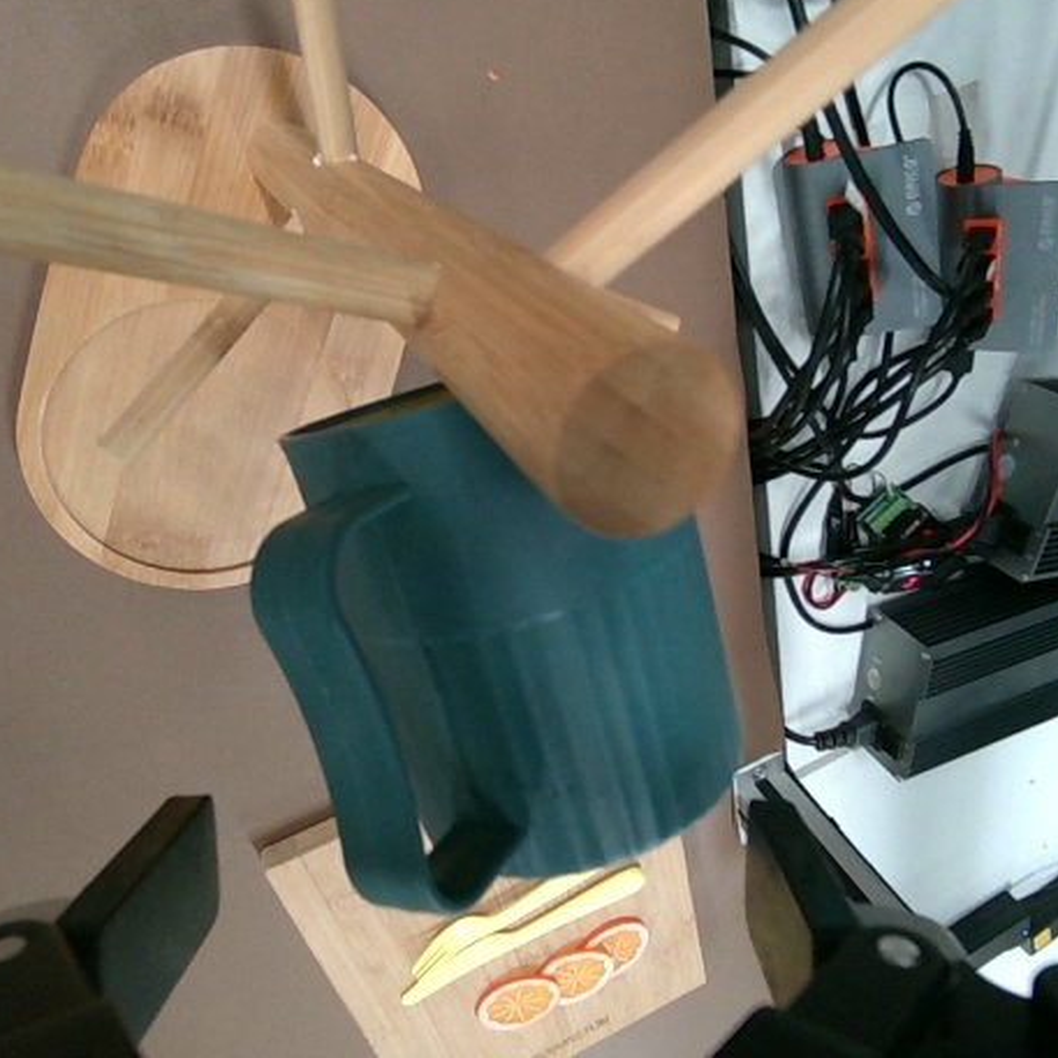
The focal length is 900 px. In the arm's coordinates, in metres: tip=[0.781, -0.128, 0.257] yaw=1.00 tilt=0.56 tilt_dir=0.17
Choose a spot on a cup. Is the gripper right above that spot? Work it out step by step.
Cup: pixel (505, 688)
Where the gripper would land: (477, 844)
Error right in the image: about 0.010 m
Error up in the image: about 0.027 m
Image right, in the arm's axes = (cos(yaw), sin(yaw)) = (cos(1.00), sin(1.00)) = (0.540, 0.841)
Image up, in the arm's axes = (-sin(yaw), cos(yaw)) = (-0.841, 0.540)
Move = error right * image right + error up * image up = 0.010 * (0.540, 0.841) + 0.027 * (-0.841, 0.540) = (-0.017, 0.023) m
Goal = tip + move = (0.781, -0.128) + (-0.017, 0.023) = (0.764, -0.105) m
Length of the move = sqrt((-0.017)^2 + 0.023^2) = 0.029 m
Lined up (within 0.02 m)? 0.029 >= 0.02, so no
